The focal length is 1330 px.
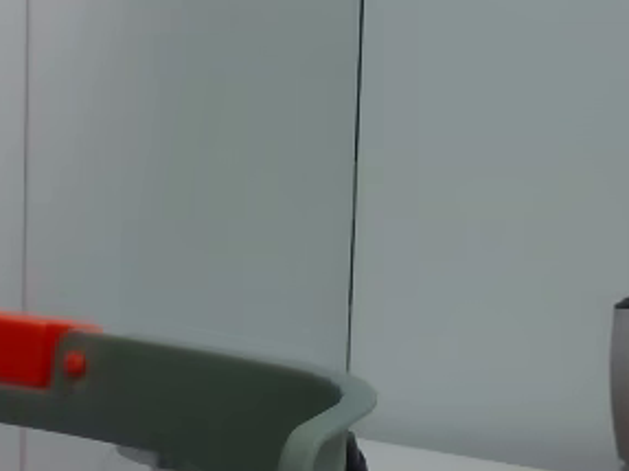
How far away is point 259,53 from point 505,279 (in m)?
0.254

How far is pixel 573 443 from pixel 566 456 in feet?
0.036

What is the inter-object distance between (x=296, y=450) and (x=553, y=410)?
668mm

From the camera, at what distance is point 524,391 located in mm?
979

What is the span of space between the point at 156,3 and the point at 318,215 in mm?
260

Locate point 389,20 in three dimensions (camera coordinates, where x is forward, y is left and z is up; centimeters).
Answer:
(98.7, -5.5, 15.9)

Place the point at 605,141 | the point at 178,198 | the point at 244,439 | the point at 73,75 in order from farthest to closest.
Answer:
the point at 605,141, the point at 178,198, the point at 73,75, the point at 244,439

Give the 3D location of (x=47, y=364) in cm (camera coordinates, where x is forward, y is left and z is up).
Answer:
(46.0, 9.2, -4.5)

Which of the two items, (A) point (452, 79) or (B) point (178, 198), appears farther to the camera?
(A) point (452, 79)

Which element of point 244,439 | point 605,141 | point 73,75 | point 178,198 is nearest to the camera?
point 244,439

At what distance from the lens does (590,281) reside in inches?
37.68

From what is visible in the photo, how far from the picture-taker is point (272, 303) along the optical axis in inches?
36.09

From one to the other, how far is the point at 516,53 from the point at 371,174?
139 millimetres

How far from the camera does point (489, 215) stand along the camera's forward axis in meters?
0.975

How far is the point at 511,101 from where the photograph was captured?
963 millimetres

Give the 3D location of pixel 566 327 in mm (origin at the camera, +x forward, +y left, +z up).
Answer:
(965, -179, -66)

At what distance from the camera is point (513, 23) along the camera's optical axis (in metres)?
0.958

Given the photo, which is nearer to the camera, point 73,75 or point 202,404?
point 202,404

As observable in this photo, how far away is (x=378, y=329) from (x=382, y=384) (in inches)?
1.64

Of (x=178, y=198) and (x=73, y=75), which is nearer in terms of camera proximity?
(x=73, y=75)

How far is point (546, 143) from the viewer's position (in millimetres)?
958

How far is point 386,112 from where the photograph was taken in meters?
0.994

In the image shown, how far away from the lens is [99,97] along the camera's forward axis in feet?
2.337
